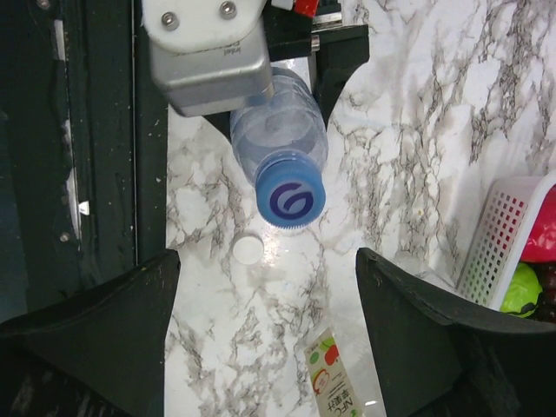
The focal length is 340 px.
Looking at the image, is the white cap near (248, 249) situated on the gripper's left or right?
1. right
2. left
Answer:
2
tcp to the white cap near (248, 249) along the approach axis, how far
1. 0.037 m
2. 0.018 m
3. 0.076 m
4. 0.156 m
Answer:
4
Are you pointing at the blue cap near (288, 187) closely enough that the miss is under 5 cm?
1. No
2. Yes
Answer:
2
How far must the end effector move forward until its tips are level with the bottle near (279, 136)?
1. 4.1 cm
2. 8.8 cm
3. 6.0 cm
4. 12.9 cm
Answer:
3
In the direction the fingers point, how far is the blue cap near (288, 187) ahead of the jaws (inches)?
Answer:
0.8 in
